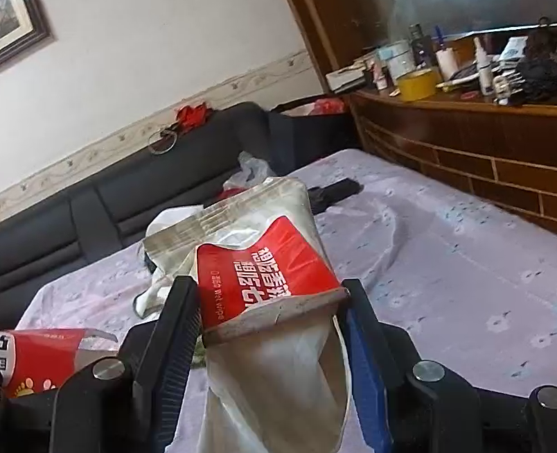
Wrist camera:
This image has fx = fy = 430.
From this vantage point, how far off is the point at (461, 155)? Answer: 855 mm.
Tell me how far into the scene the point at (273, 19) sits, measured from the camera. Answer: 1890 mm.
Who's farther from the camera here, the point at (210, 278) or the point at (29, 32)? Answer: The point at (29, 32).
